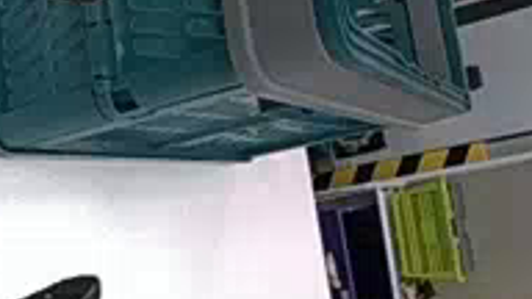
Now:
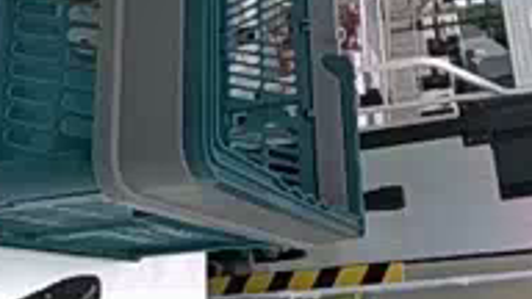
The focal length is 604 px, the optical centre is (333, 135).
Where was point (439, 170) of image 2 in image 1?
[514, 44]
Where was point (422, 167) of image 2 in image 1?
[497, 43]
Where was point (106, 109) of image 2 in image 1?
[234, 3]
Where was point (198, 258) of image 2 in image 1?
[300, 154]
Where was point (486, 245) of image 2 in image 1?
out of view
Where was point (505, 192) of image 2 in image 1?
out of view
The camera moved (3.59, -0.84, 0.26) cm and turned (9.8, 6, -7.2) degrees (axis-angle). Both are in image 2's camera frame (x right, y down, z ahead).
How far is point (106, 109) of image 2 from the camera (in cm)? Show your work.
In image 1: (234, 3)
Lens distortion: small
Without the rotation = (234, 3) rotated by (-9.8, -6, 7.2) degrees = (182, 91)
Disparity in x = 182 - 106 = 76 px
Pixels from centre = 182 - 333 = -151 px
Depth = (focal length * move right - pixels from centre * move ahead) / disparity = (604 * 3.59 - (-151) * 0.26) / 76 = (2168.36 - (-39.26)) / 76 = 2207.62 / 76 = 29.0 cm
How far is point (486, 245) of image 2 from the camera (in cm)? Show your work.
In image 1: out of view, so can't triangulate
Depth ≈ 219.9 cm
